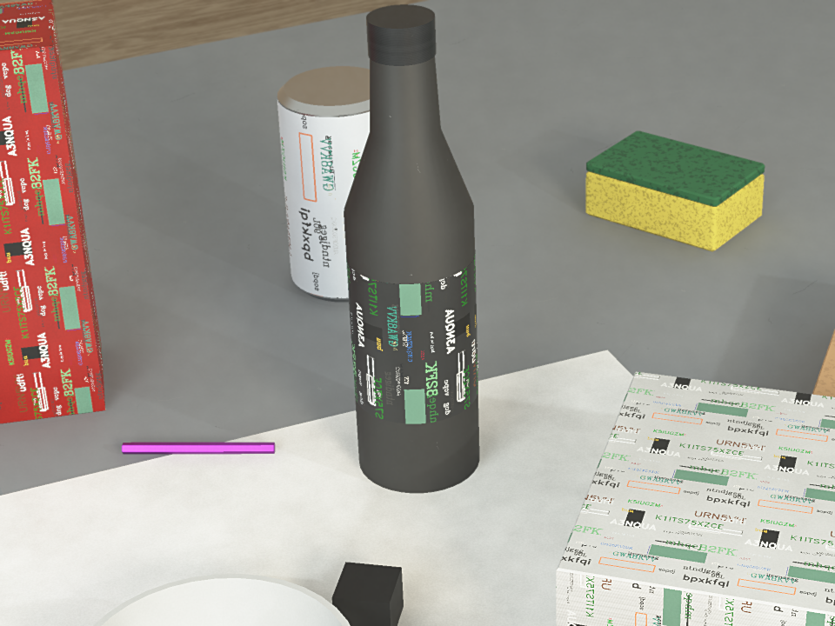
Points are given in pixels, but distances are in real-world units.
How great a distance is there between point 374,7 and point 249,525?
2839mm

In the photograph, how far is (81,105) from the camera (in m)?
1.308

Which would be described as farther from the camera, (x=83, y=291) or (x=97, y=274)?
(x=97, y=274)

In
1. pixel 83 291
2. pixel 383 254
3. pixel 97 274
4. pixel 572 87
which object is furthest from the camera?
pixel 572 87

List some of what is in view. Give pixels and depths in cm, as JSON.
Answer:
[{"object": "bottle", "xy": [411, 273], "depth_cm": 81.0}, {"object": "sponge", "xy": [675, 189], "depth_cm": 107.1}]

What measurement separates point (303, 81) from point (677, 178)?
0.236 m

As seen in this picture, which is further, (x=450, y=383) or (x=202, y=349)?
(x=202, y=349)

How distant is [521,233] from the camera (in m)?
1.106

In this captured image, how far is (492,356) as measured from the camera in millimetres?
979

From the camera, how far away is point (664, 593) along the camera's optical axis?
706 mm

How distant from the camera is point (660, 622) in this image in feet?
2.341

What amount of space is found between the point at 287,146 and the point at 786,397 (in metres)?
0.329

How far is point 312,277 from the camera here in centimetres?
103.2

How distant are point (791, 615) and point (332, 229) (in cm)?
40.5

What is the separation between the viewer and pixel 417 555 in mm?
827

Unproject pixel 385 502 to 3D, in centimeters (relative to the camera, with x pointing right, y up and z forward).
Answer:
(-1.5, -9.1, 86.3)

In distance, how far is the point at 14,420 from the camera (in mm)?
937

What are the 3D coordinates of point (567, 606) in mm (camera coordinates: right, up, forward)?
(60, -118, 724)
